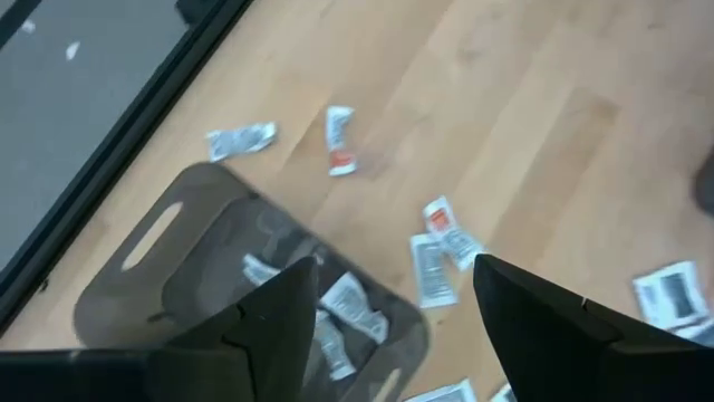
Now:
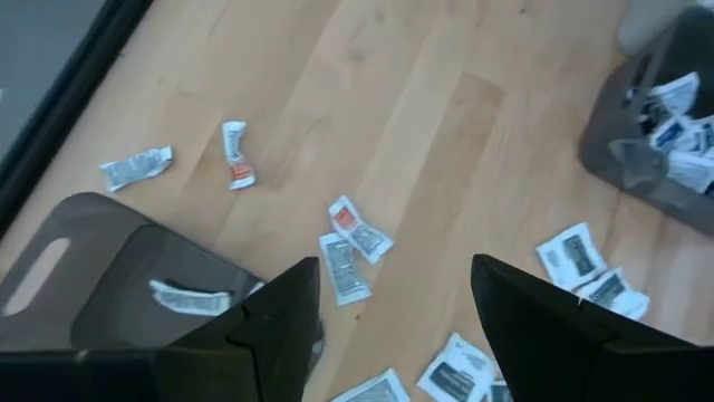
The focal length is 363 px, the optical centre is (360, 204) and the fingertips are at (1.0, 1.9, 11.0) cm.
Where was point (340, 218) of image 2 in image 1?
[434, 220]
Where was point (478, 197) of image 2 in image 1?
[577, 217]
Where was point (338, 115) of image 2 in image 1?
[443, 114]
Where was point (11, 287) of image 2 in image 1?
[132, 244]
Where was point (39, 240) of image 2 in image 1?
[161, 203]
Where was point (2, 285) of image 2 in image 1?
[126, 241]
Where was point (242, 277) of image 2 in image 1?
[330, 265]
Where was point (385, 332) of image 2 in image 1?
[465, 342]
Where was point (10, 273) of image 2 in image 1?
[134, 230]
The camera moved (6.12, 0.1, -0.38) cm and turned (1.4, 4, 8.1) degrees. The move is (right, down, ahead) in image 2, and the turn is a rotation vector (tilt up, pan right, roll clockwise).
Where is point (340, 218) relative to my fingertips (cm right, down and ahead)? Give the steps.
Match in image 1: (434, 220)
Lens distortion: small
Corrected for the turn = (434, 220) rotated by (-1.4, -4, -8.1) degrees = (410, 220)
Parallax in x = 410 − 340 = 70 px
Pixels from centre = 410 − 360 = 50 px
Depth = (focal length × move right − pixels from centre × move ahead) / parallax = (363 × 6.12 − 50 × (-0.38)) / 70 = (2221.56 − (-19)) / 70 = 2240.56 / 70 = 32.0 cm
Right of the camera = (x − centre x) × depth / focal length = (340 − 360) × 32.0 / 363 = -1.8 cm
Down from the camera = (y − centre y) × depth / focal length = (218 − 204) × 32.0 / 363 = 1.2 cm
From the fingertips = (right, down, depth) − fingertips = (-1.8, 1.2, 32.0) − (1.0, 1.9, 11.0) = (-2.8, -0.7, 21.0) cm
Between the fingers? no
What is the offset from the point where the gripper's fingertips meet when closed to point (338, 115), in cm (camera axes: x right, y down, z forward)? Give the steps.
Match in image 1: (443, 114)
Lens distortion: small
Corrected for the turn = (443, 114) rotated by (-1.4, -4, -8.1) degrees = (404, 116)
Parallax in x = 404 − 338 = 66 px
Pixels from centre = 404 − 360 = 44 px
Depth = (focal length × move right − pixels from centre × move ahead) / parallax = (363 × 6.12 − 44 × (-0.38)) / 66 = (2221.56 − (-16.72)) / 66 = 2238.28 / 66 = 33.9 cm
Right of the camera = (x − centre x) × depth / focal length = (338 − 360) × 33.9 / 363 = -2.1 cm
Down from the camera = (y − centre y) × depth / focal length = (115 − 204) × 33.9 / 363 = -8.3 cm
From the fingertips = (right, down, depth) − fingertips = (-2.1, -8.3, 33.9) − (1.0, 1.9, 11.0) = (-3.1, -10.2, 22.9) cm
Between the fingers? no
